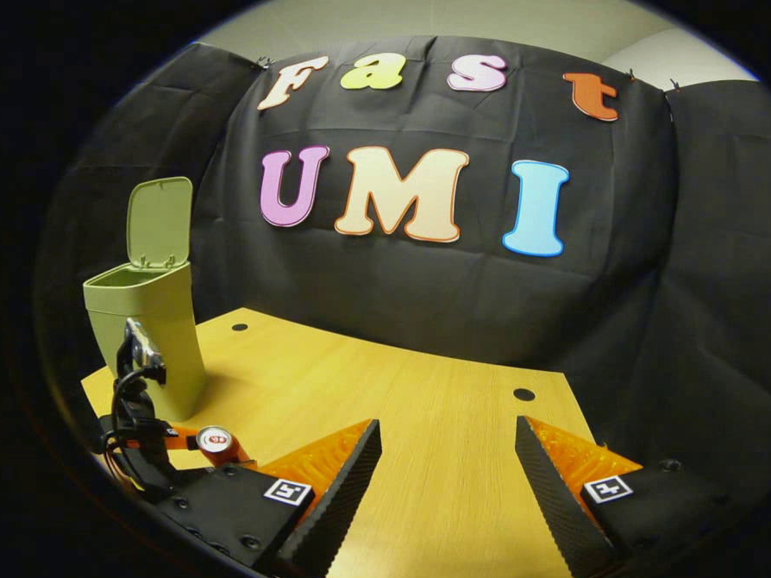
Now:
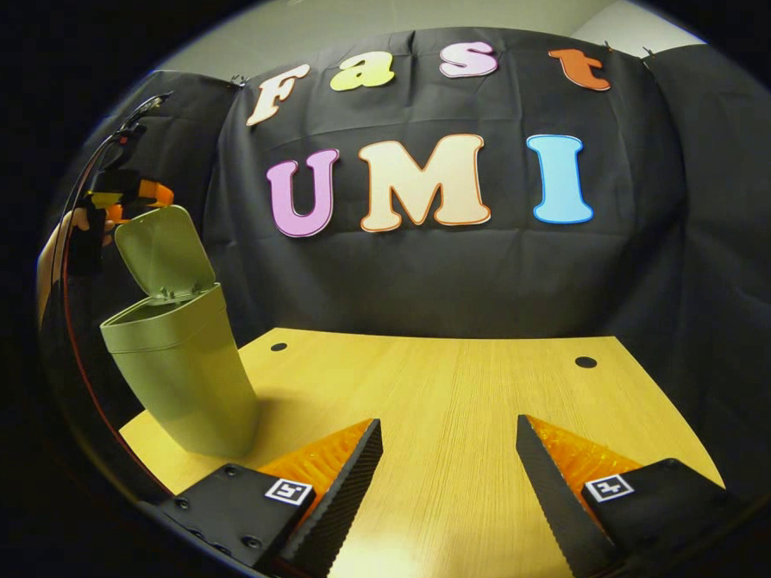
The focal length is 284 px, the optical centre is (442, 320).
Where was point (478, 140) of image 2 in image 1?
[464, 157]
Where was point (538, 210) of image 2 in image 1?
[507, 238]
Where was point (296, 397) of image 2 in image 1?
[242, 377]
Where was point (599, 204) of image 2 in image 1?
[571, 241]
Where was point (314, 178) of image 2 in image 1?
[302, 171]
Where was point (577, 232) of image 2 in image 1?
[542, 266]
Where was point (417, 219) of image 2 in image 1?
[388, 228]
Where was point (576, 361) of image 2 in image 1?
[515, 391]
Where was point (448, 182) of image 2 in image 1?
[425, 196]
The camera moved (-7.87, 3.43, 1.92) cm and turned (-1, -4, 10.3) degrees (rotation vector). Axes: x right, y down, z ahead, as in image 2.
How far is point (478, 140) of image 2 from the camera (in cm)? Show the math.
In image 1: (464, 157)
Lens distortion: too large to triangulate
Depth by eye ≈ 59.6 cm
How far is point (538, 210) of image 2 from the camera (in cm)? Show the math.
In image 1: (507, 238)
Lens distortion: too large to triangulate
Depth by eye ≈ 63.8 cm
